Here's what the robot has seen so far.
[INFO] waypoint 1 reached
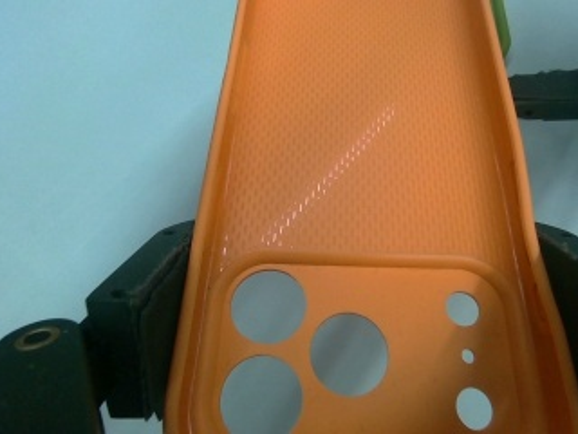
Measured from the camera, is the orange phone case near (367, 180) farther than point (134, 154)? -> no
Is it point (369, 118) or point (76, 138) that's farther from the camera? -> point (76, 138)
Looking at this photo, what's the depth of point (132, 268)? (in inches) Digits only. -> 2.7
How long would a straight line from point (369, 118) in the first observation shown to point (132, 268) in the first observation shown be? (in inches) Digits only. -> 2.5
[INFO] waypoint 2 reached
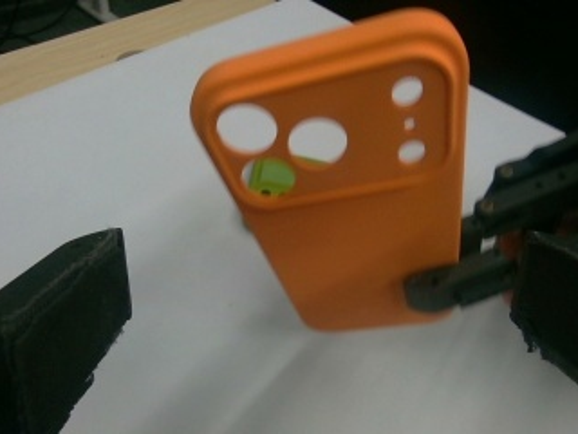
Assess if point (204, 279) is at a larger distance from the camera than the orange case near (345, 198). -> yes
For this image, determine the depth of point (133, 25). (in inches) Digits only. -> 17.5
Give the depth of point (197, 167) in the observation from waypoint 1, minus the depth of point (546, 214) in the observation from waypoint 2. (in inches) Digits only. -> 1.5
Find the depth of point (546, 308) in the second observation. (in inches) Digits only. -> 3.0
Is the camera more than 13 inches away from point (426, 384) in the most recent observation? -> no
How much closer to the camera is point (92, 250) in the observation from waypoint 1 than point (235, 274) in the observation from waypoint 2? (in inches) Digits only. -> 2.2
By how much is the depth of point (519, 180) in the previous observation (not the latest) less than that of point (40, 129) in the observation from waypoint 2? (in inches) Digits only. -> 8.3
